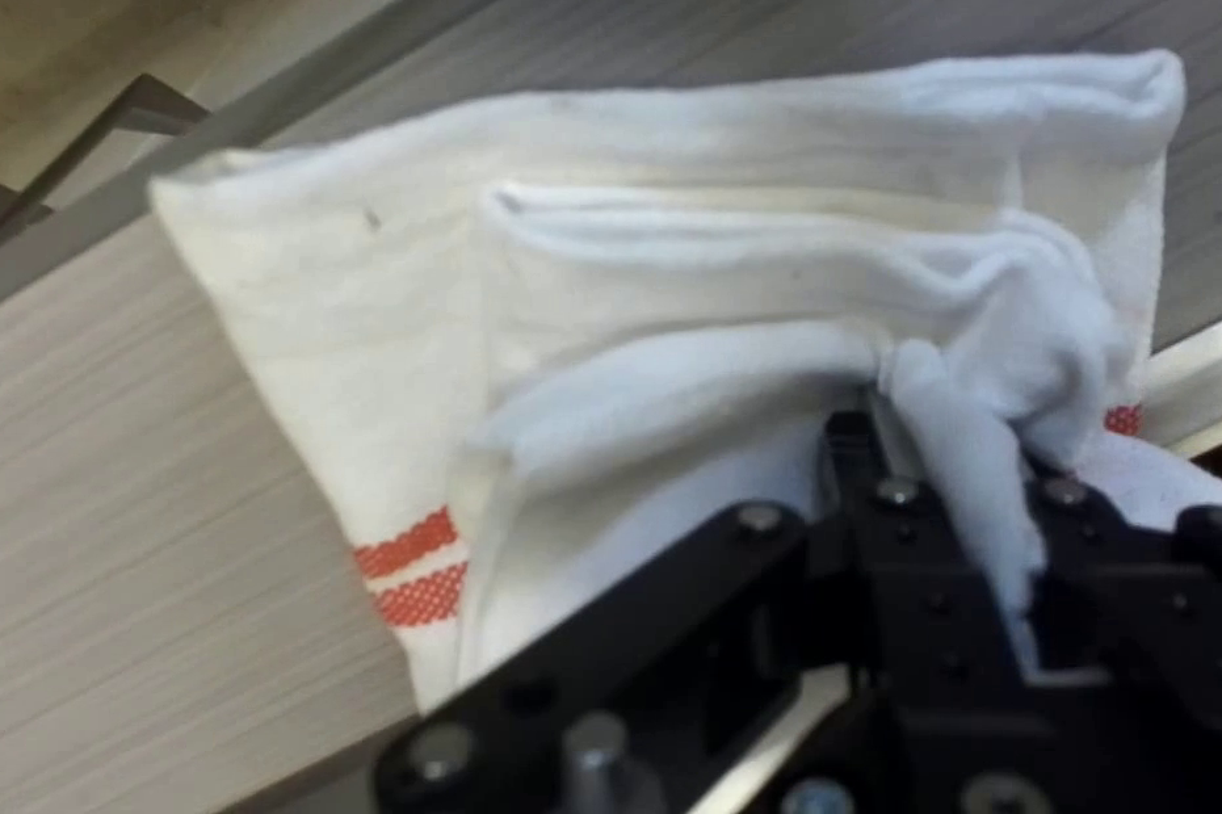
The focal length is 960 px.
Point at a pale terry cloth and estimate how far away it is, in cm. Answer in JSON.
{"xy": [562, 293], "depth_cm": 14.7}
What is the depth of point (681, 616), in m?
0.104
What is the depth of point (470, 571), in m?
0.159
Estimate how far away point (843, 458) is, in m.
0.144
